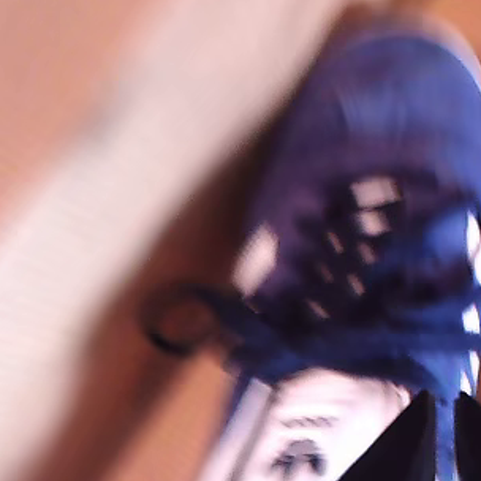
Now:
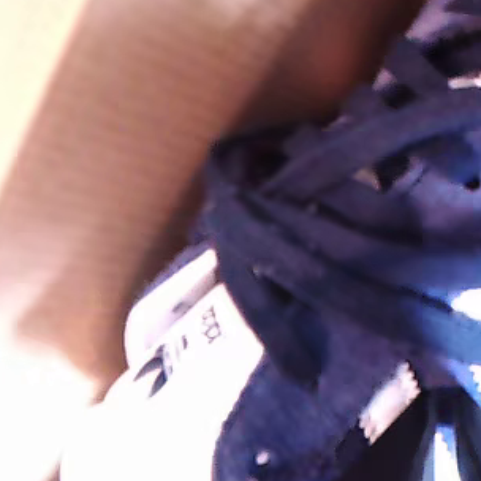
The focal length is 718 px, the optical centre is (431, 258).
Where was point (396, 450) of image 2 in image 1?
on the gripper
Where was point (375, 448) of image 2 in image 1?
on the gripper
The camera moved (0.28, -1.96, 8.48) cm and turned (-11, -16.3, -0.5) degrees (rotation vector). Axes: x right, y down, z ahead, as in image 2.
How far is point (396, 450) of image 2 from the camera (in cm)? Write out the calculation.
Match in image 1: it moves with the camera, so can't triangulate
Depth ~ 10.4 cm
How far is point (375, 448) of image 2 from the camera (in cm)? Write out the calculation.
Match in image 1: it moves with the camera, so can't triangulate
Depth ~ 10.5 cm
